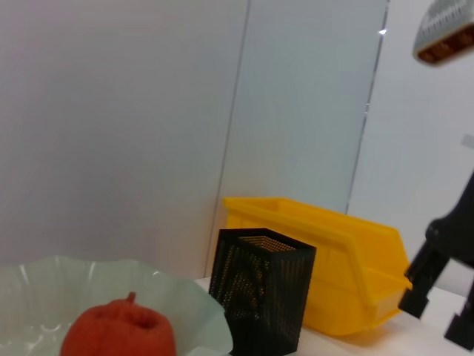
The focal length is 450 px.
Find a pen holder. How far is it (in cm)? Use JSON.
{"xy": [259, 300], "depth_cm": 40.8}
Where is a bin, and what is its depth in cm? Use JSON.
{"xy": [326, 259], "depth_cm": 49.8}
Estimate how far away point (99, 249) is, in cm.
48.6
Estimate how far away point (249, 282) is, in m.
0.415
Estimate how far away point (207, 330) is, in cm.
37.0
